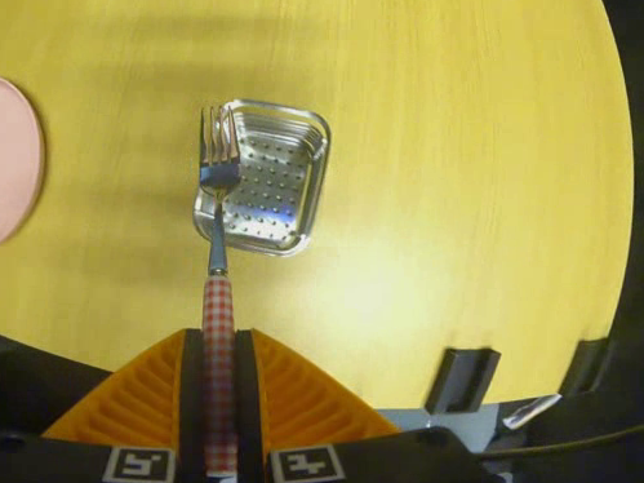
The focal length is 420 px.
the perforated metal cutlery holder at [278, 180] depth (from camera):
33 cm
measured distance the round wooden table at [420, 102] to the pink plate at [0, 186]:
41 cm
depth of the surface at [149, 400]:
10 cm
